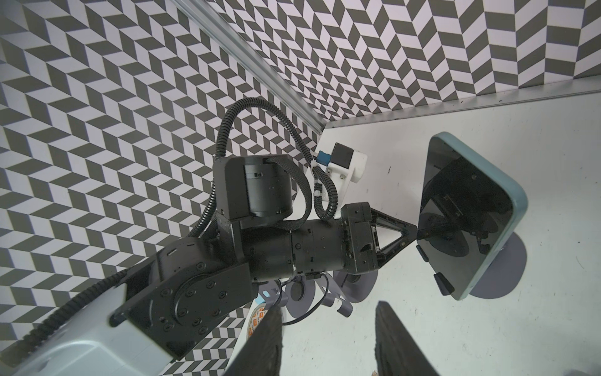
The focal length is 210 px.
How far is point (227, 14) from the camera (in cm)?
39.8
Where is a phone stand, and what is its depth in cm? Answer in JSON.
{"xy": [515, 270], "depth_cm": 21.8}
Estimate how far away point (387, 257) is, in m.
0.233
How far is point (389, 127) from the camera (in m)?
0.408
